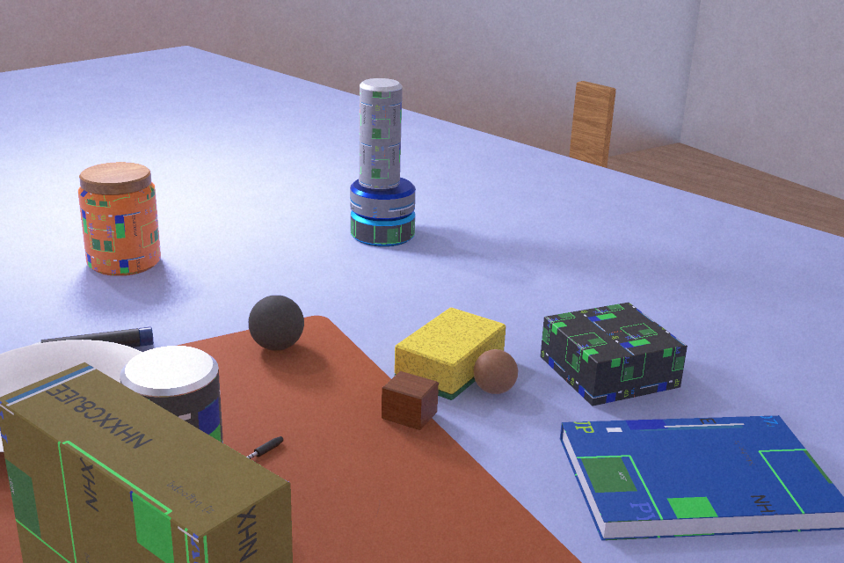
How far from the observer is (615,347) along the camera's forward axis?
3.102ft

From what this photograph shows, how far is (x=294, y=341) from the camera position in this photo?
1.002 meters

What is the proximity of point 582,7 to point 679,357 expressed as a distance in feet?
11.591

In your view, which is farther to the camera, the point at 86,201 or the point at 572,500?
the point at 86,201

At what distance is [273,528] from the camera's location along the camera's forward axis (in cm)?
49.0

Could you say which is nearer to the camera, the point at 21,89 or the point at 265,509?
the point at 265,509

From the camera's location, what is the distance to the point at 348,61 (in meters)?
3.687

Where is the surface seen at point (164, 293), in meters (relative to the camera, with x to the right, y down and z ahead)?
(-0.294, 0.014, 1.129)

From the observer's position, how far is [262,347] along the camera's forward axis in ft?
3.295

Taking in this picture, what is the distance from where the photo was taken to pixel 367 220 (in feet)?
4.143

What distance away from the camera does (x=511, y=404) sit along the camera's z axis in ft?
3.077

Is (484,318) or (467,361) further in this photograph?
(484,318)

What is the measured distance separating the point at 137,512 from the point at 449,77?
362.7 cm

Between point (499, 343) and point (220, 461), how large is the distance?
529 mm

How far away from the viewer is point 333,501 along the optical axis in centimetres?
79.4

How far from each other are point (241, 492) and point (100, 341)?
1.776 feet

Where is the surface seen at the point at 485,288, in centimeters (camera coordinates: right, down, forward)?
(7.6, 0.8, 117.1)
